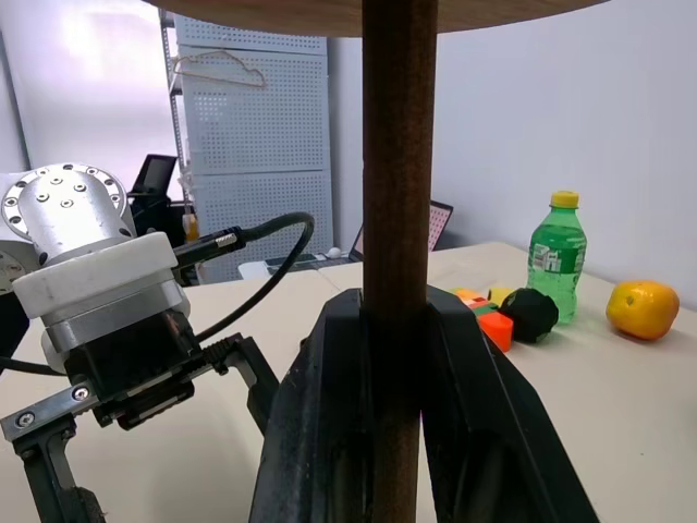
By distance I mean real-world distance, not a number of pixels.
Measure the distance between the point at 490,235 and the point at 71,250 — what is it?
77.7 cm

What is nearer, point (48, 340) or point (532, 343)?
point (48, 340)

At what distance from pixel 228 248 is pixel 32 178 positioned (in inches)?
4.26

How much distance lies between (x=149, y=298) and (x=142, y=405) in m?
0.056

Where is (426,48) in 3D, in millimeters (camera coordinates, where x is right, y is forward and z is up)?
(14, 71, 35)

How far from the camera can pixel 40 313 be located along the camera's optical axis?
150mm

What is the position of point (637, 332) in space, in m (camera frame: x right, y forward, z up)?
(0.317, 0.461, -0.078)

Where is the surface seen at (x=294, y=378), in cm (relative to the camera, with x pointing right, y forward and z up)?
(-0.8, 6.9, -1.9)

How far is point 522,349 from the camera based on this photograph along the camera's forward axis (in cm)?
46.2

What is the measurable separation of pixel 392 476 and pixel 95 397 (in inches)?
5.05

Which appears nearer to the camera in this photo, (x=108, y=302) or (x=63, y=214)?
(x=108, y=302)

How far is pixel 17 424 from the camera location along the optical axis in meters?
0.157

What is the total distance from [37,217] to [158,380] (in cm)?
10.3

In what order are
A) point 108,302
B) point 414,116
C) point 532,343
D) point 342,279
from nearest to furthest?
point 414,116 < point 108,302 < point 532,343 < point 342,279

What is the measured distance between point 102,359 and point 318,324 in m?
0.123

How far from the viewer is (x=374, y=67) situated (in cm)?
7.2

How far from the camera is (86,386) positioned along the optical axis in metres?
0.164

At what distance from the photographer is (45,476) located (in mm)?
155

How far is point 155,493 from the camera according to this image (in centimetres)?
28.9

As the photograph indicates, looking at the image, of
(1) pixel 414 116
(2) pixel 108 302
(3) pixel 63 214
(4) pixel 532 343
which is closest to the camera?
(1) pixel 414 116

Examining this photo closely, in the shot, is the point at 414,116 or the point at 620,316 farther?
the point at 620,316

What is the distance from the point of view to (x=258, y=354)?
0.197 m

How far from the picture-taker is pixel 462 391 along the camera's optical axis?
0.062 metres
